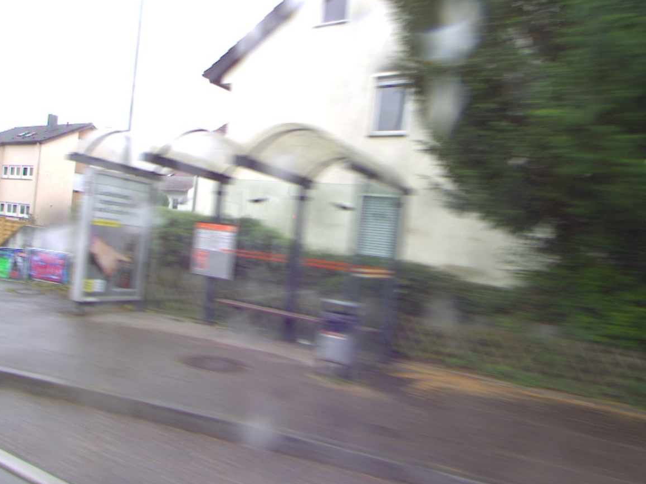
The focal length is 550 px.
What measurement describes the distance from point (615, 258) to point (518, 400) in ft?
6.96

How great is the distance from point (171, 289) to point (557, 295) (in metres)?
6.04

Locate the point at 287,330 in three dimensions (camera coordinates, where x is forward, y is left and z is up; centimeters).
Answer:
(794, 53, -124)

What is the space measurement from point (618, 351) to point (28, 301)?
29.2ft

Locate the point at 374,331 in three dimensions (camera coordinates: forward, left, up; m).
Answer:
(7.71, -0.69, -1.21)

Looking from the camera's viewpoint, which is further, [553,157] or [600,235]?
[600,235]

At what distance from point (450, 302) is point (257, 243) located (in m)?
3.33

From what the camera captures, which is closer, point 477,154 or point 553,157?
point 553,157

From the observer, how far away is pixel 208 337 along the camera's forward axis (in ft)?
25.0

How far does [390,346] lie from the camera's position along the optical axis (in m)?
7.38

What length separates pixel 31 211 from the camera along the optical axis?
3838 cm

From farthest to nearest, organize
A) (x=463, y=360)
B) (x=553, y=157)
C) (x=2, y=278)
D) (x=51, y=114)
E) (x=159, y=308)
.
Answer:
1. (x=51, y=114)
2. (x=2, y=278)
3. (x=159, y=308)
4. (x=463, y=360)
5. (x=553, y=157)

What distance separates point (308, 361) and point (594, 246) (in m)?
3.59

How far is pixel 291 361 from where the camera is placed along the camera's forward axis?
6655mm

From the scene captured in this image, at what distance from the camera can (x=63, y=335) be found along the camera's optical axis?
6612 mm

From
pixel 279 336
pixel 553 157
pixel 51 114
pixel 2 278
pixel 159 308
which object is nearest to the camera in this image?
pixel 553 157

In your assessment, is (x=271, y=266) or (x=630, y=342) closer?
(x=630, y=342)

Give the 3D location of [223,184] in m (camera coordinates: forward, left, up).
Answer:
(8.62, 1.58, 0.88)

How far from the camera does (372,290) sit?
26.7 feet

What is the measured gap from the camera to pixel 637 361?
647 centimetres

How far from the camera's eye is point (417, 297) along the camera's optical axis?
25.5 feet

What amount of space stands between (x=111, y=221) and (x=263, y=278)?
258 cm

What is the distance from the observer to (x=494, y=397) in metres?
6.27
